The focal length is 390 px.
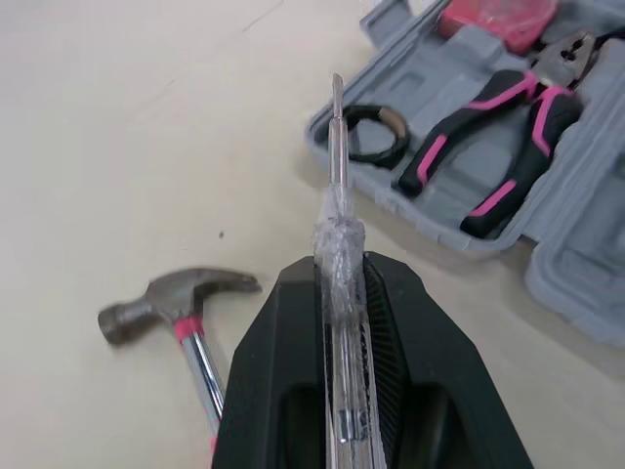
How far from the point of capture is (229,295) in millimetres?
195

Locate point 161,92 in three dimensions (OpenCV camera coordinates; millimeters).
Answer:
(-114, -107, 284)

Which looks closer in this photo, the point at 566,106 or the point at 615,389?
the point at 615,389

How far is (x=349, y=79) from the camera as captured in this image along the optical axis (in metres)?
0.252

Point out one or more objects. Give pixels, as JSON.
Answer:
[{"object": "clear-handled screwdriver", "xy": [336, 195]}]

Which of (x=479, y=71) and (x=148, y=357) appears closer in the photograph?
(x=148, y=357)

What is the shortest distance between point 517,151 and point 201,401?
0.637ft

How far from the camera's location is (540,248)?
0.159 meters

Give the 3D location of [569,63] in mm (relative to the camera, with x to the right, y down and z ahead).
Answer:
(145, -96, 210)

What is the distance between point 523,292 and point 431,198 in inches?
2.38

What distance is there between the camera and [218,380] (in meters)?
0.170

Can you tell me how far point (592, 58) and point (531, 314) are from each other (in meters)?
0.153

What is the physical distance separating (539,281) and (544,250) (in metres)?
0.013

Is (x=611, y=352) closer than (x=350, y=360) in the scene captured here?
No

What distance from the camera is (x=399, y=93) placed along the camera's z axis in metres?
0.226

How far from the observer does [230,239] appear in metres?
0.204

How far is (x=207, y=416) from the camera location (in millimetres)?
169

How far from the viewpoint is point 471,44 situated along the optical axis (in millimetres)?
229
